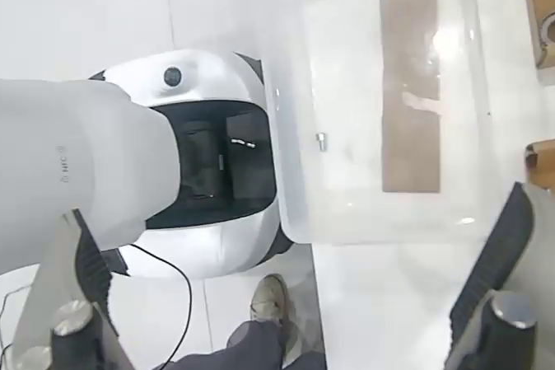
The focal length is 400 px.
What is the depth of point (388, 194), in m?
0.443
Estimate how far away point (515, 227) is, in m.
0.094
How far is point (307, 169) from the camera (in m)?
0.480
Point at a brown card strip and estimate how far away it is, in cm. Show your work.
Position in the image: (410, 16)
Edge pixels: (383, 90), (439, 90)
Size in pixels = 439 - 383 = 56 px
True size: about 5.6 cm
Depth = focal length * true size / size in pixels = 400 * 5.6 / 56 = 40.0 cm
